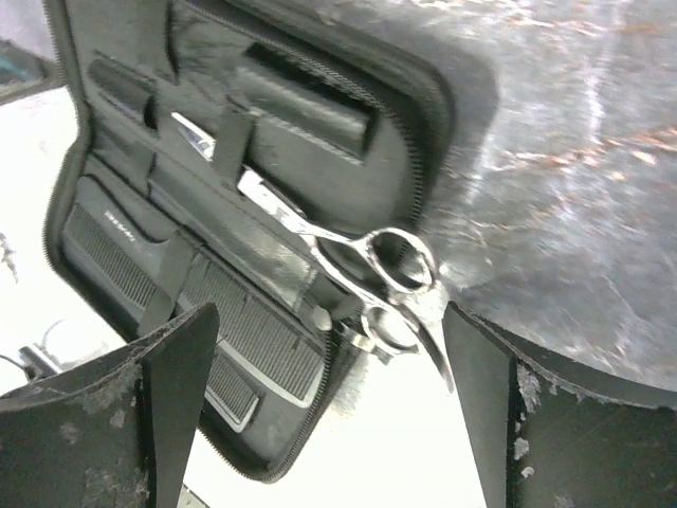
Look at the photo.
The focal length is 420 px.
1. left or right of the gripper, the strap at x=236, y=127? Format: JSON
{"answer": "left"}
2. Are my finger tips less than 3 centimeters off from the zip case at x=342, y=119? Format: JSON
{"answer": false}
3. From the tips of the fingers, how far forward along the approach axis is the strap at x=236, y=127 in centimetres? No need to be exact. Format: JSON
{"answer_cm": 7}
